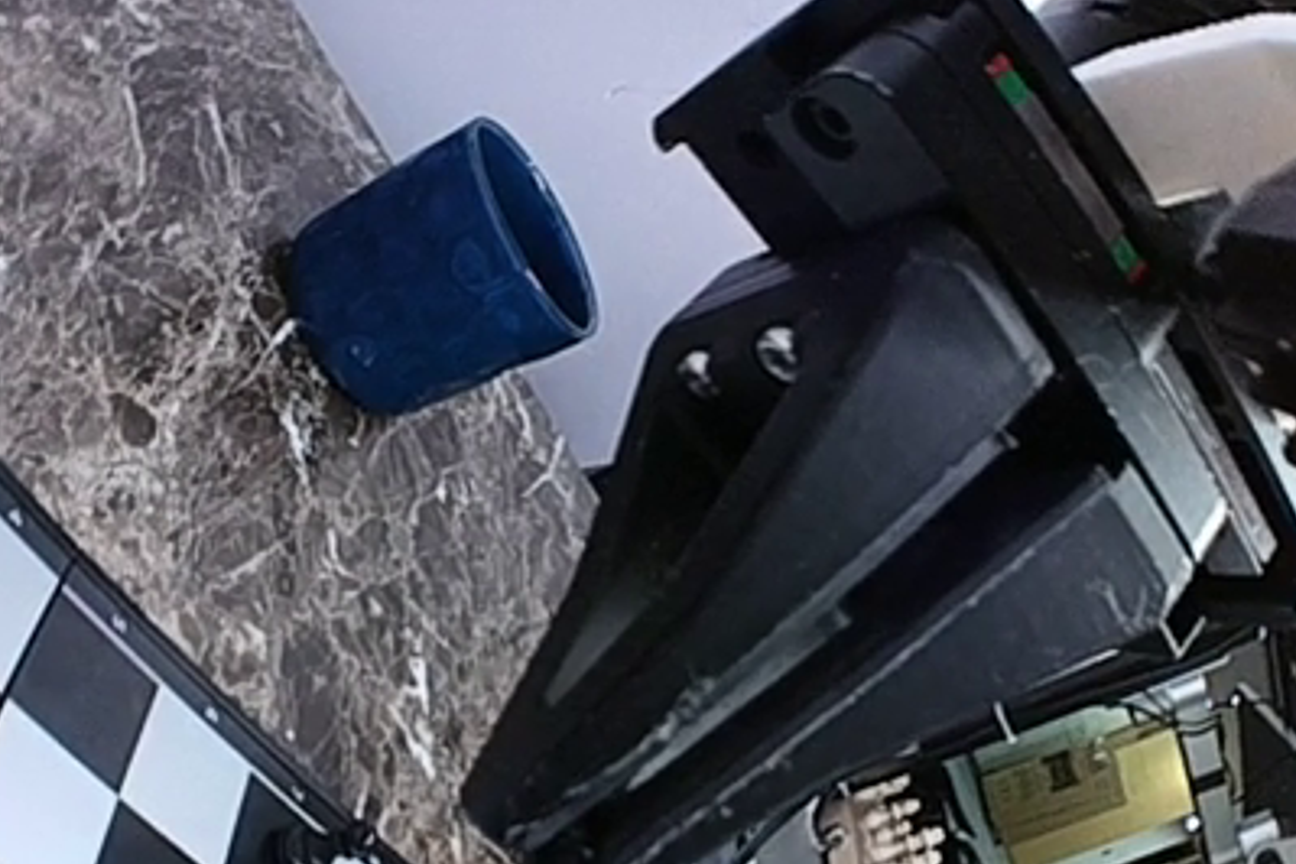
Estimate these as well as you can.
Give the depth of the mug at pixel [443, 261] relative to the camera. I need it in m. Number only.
0.359

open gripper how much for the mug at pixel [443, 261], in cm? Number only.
8.0

